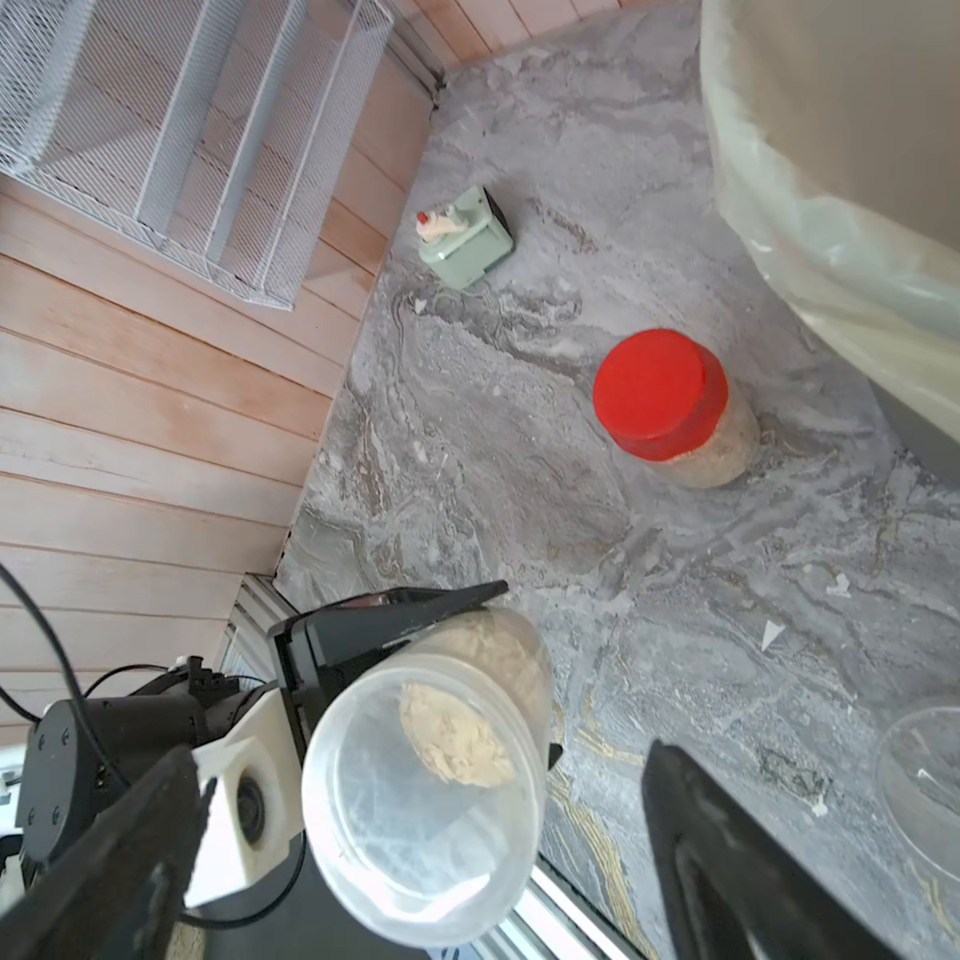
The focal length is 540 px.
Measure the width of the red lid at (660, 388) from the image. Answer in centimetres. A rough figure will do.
7 cm
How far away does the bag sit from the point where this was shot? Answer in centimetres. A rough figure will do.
22 cm
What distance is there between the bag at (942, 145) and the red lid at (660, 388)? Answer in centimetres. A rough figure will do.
14 cm
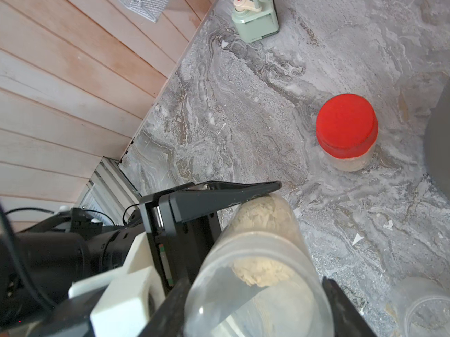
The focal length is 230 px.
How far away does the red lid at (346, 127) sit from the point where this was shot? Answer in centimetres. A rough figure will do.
26 cm
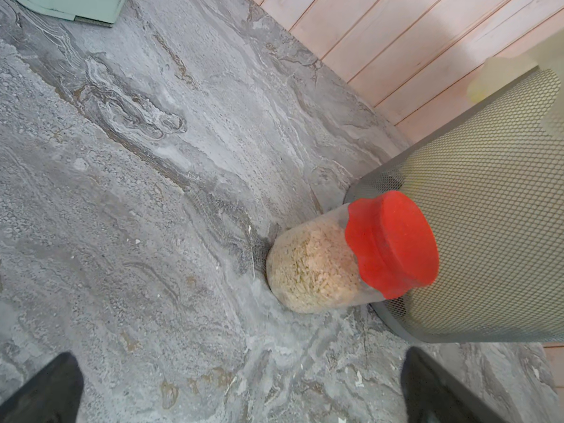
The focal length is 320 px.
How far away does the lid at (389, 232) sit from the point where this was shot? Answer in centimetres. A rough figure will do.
20 cm
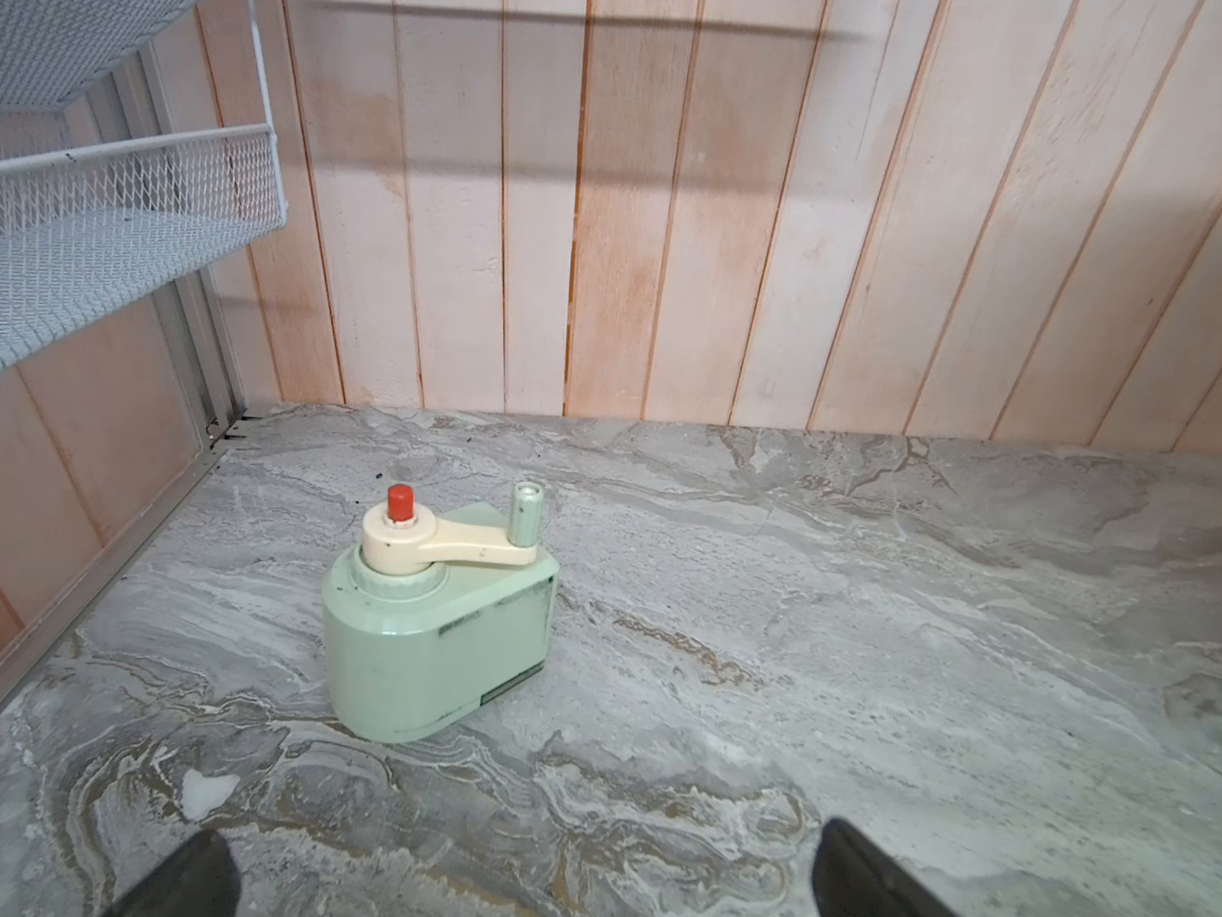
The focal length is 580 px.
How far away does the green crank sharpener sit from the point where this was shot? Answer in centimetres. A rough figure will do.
20 cm
